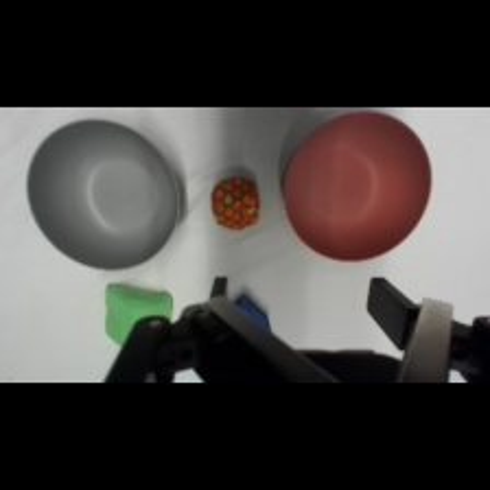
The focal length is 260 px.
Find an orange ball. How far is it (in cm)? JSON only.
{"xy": [235, 202], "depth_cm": 31.8}
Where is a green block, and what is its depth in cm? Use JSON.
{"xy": [136, 307], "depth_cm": 36.3}
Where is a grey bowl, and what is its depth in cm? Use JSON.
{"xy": [101, 193], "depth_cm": 36.3}
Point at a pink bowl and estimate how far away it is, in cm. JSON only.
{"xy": [355, 184], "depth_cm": 36.5}
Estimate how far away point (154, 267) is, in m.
0.393
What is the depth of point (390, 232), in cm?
34.4
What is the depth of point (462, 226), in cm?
38.9
